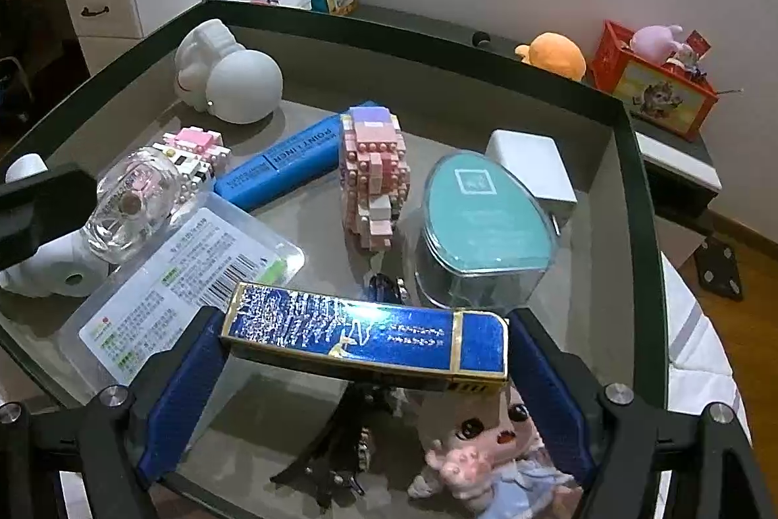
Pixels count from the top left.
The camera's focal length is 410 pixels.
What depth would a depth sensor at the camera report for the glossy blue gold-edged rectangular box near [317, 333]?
10.5 cm
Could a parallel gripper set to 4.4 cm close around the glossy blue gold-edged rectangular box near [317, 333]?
Yes
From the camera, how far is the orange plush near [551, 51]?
79.6 cm
